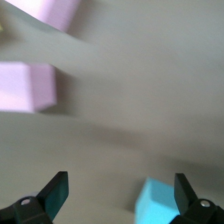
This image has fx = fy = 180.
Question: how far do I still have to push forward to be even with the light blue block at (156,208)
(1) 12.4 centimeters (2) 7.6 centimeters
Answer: 2

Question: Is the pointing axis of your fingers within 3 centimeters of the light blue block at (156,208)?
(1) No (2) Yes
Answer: 1

